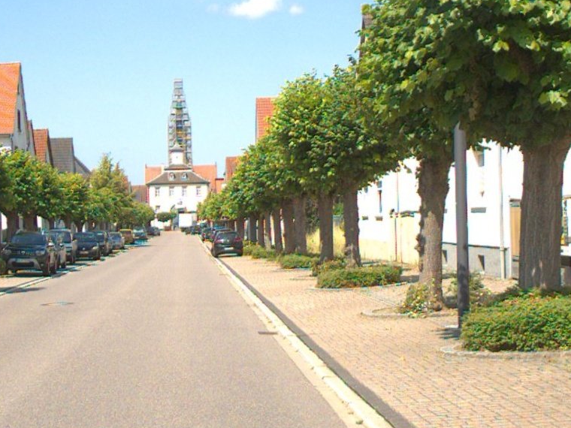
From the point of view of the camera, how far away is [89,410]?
1021 cm

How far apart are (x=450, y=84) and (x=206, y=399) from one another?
5883 mm

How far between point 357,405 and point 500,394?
1.24 m

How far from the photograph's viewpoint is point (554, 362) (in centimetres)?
1258

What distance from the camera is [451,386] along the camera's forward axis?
37.3 ft

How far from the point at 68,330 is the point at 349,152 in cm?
1159

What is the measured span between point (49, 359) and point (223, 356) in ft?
6.90

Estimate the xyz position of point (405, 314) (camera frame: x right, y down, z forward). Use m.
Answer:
(1.90, 1.54, 19.43)

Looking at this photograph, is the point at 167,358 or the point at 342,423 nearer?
the point at 342,423

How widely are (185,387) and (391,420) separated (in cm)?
277

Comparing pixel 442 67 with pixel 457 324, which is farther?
pixel 457 324

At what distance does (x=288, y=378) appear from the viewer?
12703 mm

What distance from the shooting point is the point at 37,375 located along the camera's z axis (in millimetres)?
12709

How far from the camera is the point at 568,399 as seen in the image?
33.7ft

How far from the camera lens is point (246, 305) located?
24.4 meters

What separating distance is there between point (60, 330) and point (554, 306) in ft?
26.5

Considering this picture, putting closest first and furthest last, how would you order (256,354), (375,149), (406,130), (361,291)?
(256,354)
(406,130)
(361,291)
(375,149)

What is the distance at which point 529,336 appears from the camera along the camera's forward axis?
1362 cm

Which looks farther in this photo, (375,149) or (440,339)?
(375,149)

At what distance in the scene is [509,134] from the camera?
46.9 ft

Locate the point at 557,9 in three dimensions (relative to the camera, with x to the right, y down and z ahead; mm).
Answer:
(2734, -1962, 12400)

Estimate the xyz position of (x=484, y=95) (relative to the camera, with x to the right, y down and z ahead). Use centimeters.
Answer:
(229, -130, 1416)

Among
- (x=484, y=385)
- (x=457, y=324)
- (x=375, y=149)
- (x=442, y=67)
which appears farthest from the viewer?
(x=375, y=149)
